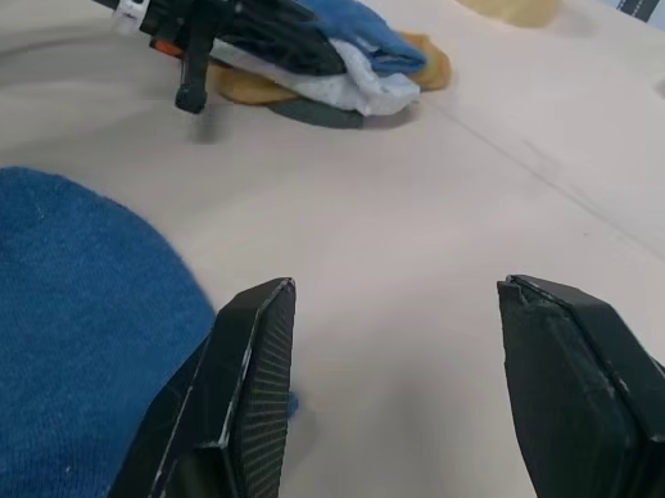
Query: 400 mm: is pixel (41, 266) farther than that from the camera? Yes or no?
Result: No
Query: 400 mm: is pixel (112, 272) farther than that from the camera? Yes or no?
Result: No
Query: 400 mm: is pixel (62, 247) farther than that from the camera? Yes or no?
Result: No
